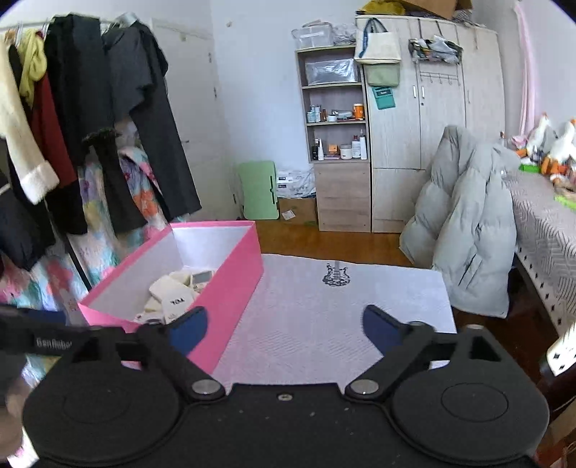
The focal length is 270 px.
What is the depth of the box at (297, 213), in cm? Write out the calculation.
Real size: about 24.4 cm
Endpoints: (297, 198), (298, 224)
Size in the image = sqrt((298 - 297)^2 + (224 - 198)^2) = 26 px
Distance = focal length * real size / size in the image = 270 * 24.4 / 26 = 253.4 cm
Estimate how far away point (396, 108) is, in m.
1.616
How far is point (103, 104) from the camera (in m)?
0.755
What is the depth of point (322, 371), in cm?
31.2
